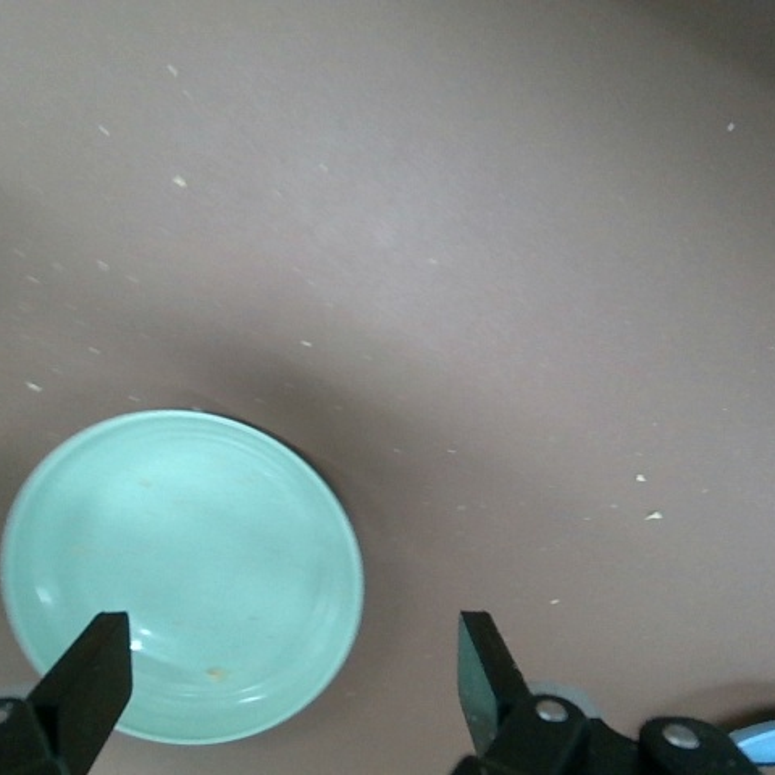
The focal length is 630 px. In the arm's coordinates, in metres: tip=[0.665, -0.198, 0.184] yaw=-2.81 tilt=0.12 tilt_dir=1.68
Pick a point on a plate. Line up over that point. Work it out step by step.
Plate: at (180, 520)
Where the gripper would land: (325, 435)
Offset right in the picture ≈ -0.084 m
Offset up in the picture ≈ -0.047 m
Picture right, in the arm's axes = (cos(yaw), sin(yaw)) = (cos(-2.81), sin(-2.81)) = (-0.946, -0.326)
Picture up, in the arm's axes = (-sin(yaw), cos(yaw)) = (0.326, -0.946)
Move = offset right · picture right + offset up · picture up = -0.084 · (-0.946, -0.326) + (-0.047) · (0.326, -0.946) = (0.064, 0.072) m
Goal = tip + move = (0.665, -0.198) + (0.064, 0.072) = (0.729, -0.126) m
Distance to move = √(0.064² + 0.072²) = 0.096 m
Lined up already (within 0.02 m)? 0.096 ≥ 0.02, so no
